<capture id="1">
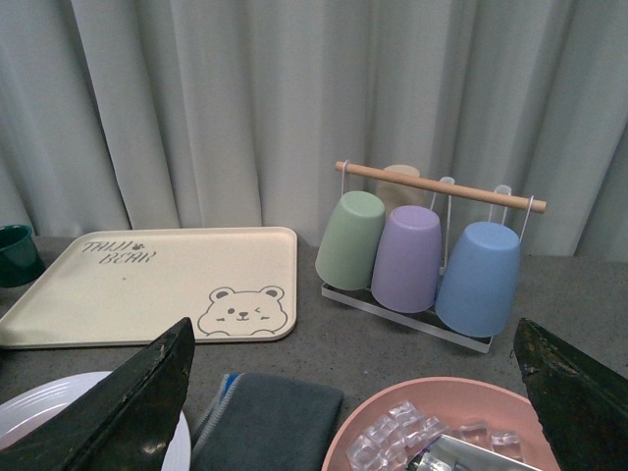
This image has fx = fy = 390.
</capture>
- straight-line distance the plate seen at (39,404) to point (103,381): 40 cm
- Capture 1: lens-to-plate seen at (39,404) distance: 38 cm
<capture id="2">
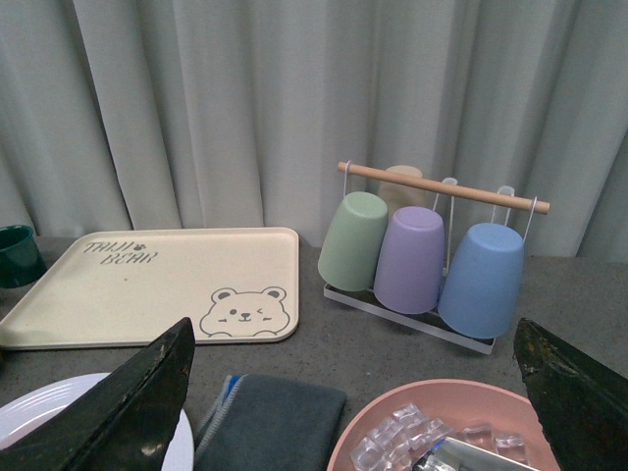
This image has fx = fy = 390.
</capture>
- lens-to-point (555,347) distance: 9 cm
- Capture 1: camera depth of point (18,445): 6 cm
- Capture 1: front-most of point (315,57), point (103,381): Point (103,381)
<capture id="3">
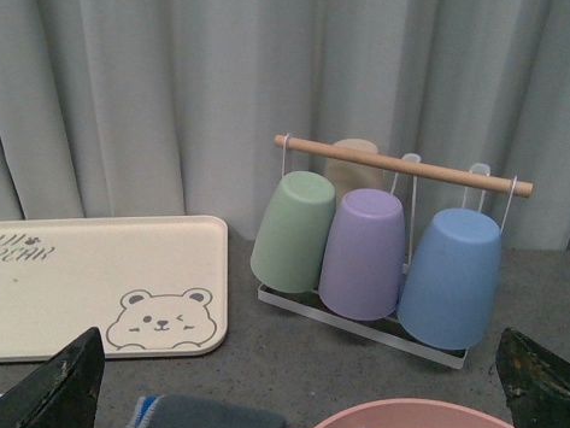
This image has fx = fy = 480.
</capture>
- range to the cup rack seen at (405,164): 48 cm
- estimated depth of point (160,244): 64 cm
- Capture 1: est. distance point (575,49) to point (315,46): 36 cm
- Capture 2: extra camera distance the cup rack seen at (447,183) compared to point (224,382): 7 cm
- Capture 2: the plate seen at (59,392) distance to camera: 39 cm
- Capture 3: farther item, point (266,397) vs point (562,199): Point (562,199)
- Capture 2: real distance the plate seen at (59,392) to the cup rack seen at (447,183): 48 cm
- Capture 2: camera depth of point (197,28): 50 cm
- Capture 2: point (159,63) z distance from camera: 56 cm
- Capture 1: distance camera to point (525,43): 51 cm
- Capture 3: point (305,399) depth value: 43 cm
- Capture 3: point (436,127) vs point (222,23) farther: Point (436,127)
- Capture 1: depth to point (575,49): 53 cm
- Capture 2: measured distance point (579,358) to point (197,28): 55 cm
